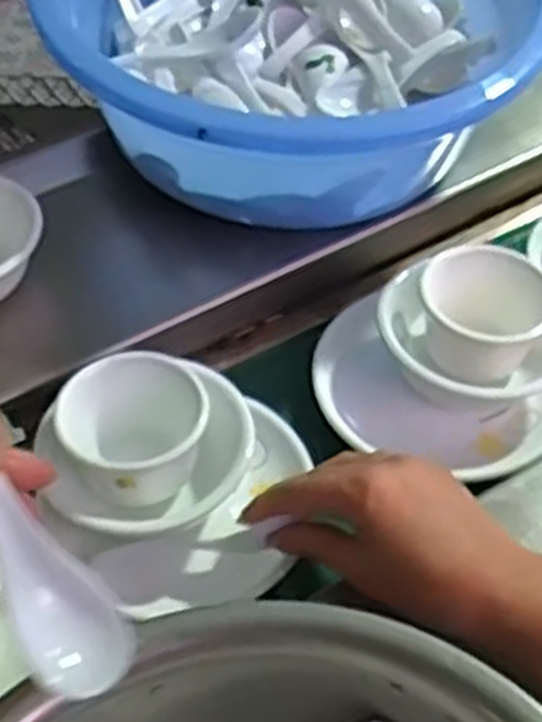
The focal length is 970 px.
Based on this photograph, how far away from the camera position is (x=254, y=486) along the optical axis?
1.750 ft

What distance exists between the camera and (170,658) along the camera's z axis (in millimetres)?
361

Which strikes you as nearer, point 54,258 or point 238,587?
point 238,587

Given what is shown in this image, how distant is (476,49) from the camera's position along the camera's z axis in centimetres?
63.9

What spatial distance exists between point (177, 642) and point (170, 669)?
0.041 ft

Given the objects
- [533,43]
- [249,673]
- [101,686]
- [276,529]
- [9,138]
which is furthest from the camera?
[9,138]

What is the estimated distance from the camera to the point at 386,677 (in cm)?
34.7

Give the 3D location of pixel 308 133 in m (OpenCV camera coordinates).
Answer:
(0.020, -0.124, 0.533)

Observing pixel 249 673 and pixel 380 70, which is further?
pixel 380 70

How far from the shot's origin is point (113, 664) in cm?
33.6

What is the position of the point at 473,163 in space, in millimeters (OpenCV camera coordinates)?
(141, -138, 682)

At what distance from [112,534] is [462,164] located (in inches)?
13.94

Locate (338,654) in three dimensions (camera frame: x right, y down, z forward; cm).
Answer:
(2.5, 10.8, 35.1)

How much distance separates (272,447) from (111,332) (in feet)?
0.71

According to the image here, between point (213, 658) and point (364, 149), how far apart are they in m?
0.30

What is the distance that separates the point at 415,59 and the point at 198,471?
1.005 ft

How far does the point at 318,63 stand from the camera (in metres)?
0.64

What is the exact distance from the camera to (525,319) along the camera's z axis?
0.57 m

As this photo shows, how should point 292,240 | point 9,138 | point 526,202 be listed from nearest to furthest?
1. point 292,240
2. point 526,202
3. point 9,138

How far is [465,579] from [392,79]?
343 millimetres

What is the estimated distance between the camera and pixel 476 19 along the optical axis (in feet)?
2.21

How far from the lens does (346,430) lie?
1.798 feet

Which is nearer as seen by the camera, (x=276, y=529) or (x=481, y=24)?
(x=276, y=529)
